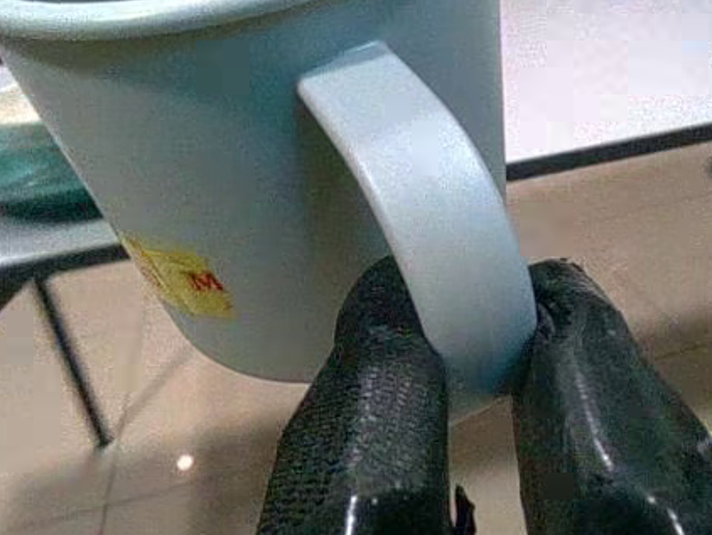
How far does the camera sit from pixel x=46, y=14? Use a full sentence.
Pixel x=46, y=14 lies at roughly 3.1 inches from the camera.
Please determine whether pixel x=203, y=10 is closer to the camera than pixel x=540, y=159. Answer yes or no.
yes
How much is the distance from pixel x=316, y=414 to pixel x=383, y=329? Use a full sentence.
From pixel x=316, y=414 to pixel x=383, y=329 it is 0.5 inches.
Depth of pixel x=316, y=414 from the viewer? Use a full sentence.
Along the camera's viewing axis, pixel x=316, y=414 is 2.6 inches out.
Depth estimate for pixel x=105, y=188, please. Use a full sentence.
Seen from the camera, pixel x=105, y=188 lies at a depth of 4.1 inches.
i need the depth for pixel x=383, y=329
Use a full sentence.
The photo places pixel x=383, y=329 at a depth of 2.9 inches.
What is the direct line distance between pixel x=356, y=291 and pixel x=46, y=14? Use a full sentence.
A string stretched from pixel x=356, y=291 to pixel x=46, y=14 would measure 1.8 inches.
